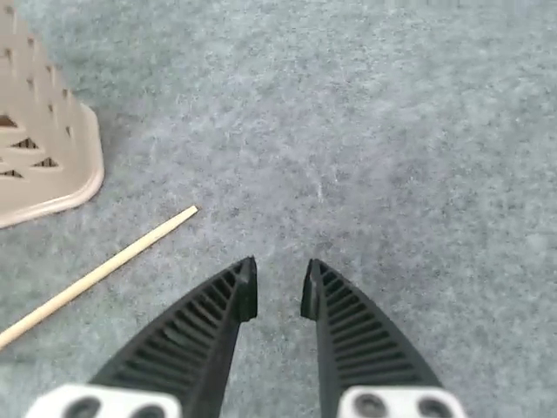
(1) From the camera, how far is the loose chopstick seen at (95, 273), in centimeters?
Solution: Its depth is about 19.5 cm.
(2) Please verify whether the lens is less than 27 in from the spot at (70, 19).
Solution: Yes
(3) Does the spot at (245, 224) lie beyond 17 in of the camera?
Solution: No
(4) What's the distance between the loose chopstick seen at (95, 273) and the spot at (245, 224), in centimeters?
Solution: About 7.8 cm, straight-line.
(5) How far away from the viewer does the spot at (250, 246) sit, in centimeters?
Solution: Somewhere near 19.9 cm.
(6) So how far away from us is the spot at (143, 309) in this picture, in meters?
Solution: The spot at (143, 309) sits about 0.188 m away.
